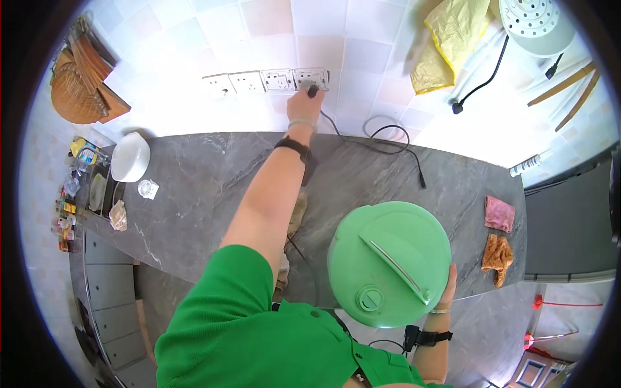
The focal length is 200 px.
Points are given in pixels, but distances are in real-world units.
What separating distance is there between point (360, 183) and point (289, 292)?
0.431m

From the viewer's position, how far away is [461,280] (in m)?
0.600

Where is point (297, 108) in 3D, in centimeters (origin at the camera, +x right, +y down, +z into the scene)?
(-5.7, -19.2, 40.4)

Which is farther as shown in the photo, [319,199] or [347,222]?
[319,199]

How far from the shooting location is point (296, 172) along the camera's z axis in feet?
1.151

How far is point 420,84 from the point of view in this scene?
34.0 cm

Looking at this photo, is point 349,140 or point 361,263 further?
point 349,140

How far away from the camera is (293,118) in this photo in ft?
1.358

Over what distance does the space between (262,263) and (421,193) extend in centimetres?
63.3

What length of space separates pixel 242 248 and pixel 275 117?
53.2 cm

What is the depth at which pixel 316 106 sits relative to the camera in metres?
0.409

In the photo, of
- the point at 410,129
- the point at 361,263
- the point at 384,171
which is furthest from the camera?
the point at 384,171

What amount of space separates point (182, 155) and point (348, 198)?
0.727 meters

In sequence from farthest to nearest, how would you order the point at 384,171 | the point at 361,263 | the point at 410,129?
the point at 384,171
the point at 410,129
the point at 361,263

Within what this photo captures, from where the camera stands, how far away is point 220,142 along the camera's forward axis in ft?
2.334

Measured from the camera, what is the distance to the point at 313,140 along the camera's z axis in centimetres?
67.7

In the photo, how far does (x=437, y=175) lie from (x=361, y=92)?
17.99 inches

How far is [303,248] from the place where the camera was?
2.040 feet

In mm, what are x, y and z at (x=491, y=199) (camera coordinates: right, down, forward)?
(769, 16, 669)

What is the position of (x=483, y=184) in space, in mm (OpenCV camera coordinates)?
(743, -57, 701)

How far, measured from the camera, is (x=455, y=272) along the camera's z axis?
1.156 feet

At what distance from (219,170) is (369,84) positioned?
1.951 feet

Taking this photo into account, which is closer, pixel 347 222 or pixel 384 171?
pixel 347 222
